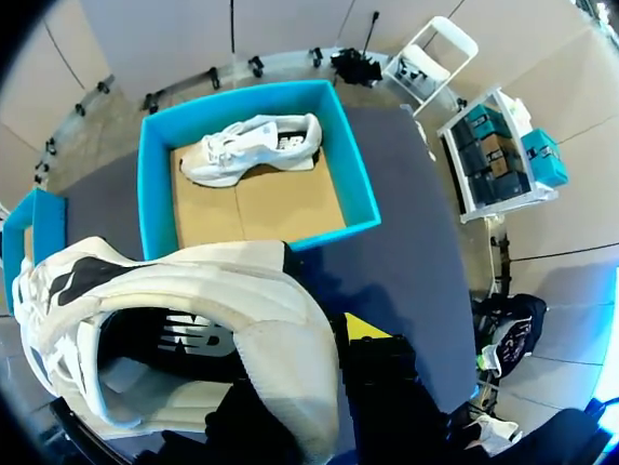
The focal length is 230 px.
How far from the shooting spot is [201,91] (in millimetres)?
1276

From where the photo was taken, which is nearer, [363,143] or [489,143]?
[363,143]

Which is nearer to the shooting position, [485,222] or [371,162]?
[371,162]

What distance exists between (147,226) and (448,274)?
673 mm

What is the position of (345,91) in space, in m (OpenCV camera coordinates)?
(0.251, -1.075, 1.480)

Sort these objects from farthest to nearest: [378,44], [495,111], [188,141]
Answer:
[378,44] > [495,111] > [188,141]

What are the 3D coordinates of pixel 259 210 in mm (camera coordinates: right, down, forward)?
(-101, -45, 454)

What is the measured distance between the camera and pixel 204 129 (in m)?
0.412

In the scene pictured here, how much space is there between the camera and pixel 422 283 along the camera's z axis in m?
0.497

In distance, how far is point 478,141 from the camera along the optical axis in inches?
47.17

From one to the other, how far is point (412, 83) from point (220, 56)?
1.672 meters

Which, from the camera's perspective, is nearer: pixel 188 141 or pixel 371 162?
pixel 188 141

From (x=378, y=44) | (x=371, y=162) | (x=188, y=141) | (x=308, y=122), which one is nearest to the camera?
(x=308, y=122)

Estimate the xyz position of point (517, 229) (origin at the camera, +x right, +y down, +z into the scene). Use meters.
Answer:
(1.762, -0.021, 1.330)

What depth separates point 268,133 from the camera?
1.222 feet

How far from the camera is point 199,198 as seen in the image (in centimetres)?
43.4

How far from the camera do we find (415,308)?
19.03 inches

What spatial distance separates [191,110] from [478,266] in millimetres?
2007

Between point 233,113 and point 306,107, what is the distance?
15.7 cm

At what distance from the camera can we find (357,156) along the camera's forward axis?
1.172 feet

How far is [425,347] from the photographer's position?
47.2 cm

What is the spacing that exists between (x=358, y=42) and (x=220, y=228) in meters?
1.882

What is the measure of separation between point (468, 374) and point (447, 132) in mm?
1740
